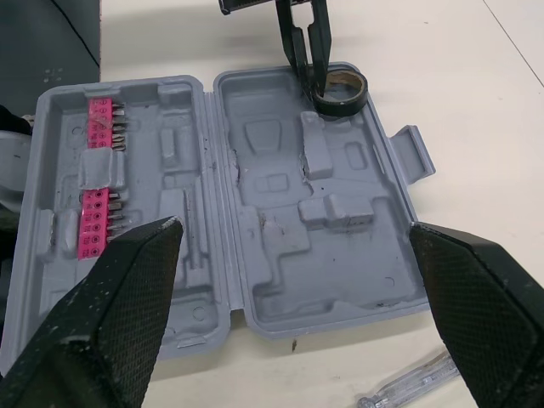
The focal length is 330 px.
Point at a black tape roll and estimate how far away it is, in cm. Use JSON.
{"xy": [331, 106], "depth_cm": 24.9}
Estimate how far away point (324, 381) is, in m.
0.194
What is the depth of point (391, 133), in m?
0.272
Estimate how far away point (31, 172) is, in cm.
21.2
